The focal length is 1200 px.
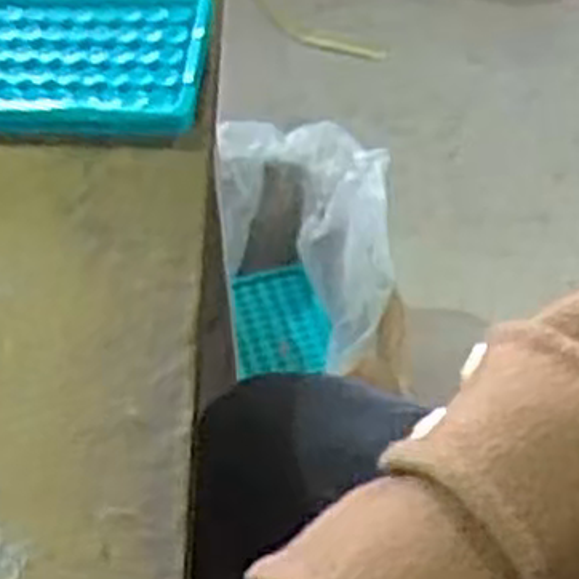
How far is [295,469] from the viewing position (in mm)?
485

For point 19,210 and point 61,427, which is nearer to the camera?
point 61,427

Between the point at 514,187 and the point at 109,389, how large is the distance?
117.8 cm

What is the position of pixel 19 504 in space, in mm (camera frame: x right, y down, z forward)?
(-92, 74, 407)

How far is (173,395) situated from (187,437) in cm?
1.9

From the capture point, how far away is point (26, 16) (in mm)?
579

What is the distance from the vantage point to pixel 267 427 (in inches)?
19.18

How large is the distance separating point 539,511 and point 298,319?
86.4cm

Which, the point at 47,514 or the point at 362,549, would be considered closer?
the point at 362,549

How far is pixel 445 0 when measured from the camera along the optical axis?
1.820m

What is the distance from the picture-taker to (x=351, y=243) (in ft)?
3.395

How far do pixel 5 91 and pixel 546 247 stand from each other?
3.329 feet

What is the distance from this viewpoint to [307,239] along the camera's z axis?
1.078 metres

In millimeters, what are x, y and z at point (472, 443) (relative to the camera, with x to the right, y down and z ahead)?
(43, 36, 281)

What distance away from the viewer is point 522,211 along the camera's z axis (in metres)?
1.492

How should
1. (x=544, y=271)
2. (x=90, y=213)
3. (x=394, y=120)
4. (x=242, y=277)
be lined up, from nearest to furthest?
1. (x=90, y=213)
2. (x=242, y=277)
3. (x=544, y=271)
4. (x=394, y=120)

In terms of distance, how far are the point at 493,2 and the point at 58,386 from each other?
4.896 feet

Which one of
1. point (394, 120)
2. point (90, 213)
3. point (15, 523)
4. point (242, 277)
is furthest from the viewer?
point (394, 120)

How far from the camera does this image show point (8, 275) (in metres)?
0.480

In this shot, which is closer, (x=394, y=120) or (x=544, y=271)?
(x=544, y=271)

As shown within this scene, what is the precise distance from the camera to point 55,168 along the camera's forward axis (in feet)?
1.716

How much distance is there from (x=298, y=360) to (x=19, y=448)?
699 mm

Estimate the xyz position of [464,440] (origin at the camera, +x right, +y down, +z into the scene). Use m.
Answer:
(0.041, 0.036, 0.284)
